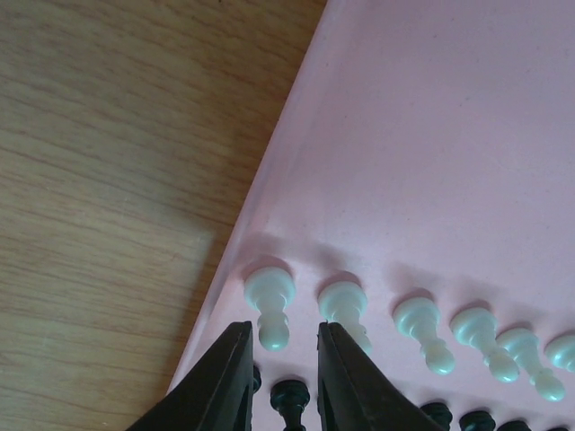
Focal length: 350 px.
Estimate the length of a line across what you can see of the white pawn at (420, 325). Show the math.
Physical size ≈ 2.5 cm
Opposite edges: (408, 300), (445, 374)
Size in the image = √((445 − 408)² + (374 − 300)²) = 83 px
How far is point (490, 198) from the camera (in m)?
0.103
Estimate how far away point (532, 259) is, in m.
0.117
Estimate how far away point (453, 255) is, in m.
0.113
